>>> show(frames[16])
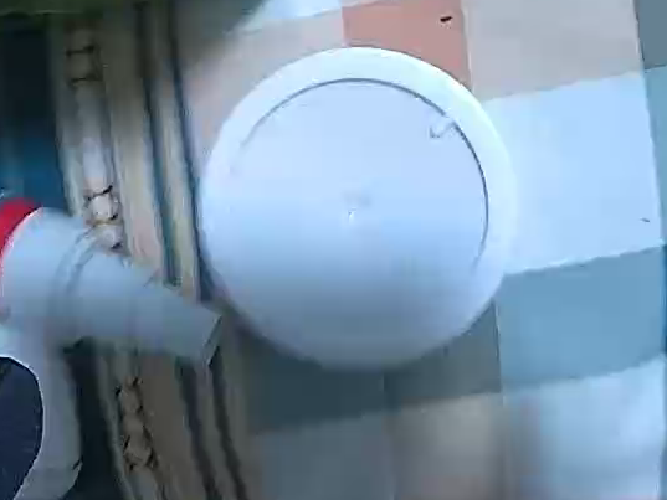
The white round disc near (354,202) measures 7.8cm across.
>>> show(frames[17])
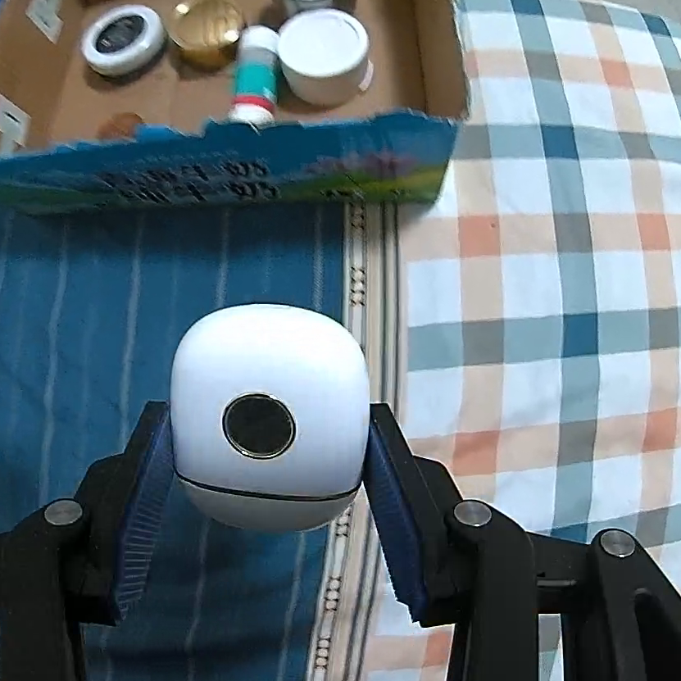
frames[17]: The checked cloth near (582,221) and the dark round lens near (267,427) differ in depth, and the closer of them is the dark round lens.
